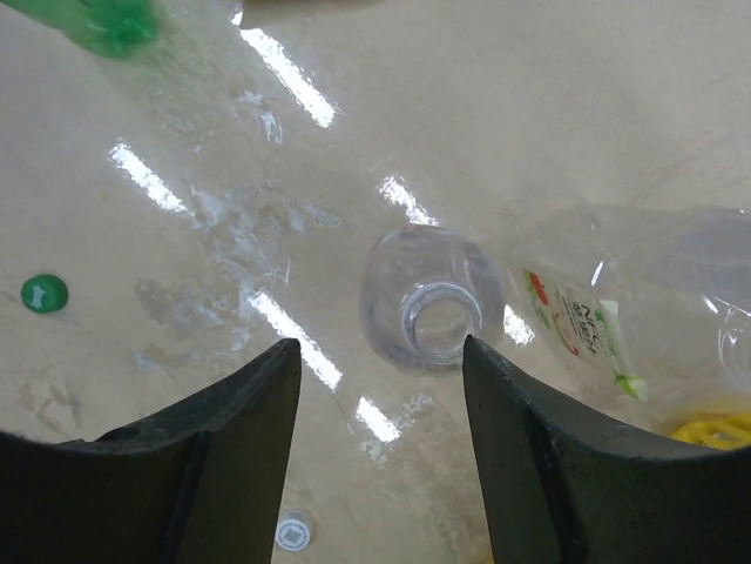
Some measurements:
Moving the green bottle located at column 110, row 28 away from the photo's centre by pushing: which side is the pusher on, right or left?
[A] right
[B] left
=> [A]
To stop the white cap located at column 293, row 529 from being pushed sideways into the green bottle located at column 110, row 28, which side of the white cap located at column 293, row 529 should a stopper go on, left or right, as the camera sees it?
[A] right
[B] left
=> [B]
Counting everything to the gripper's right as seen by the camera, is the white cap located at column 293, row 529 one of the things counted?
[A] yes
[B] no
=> [B]
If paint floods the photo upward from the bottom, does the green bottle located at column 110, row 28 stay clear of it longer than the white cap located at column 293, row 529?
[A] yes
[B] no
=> [A]
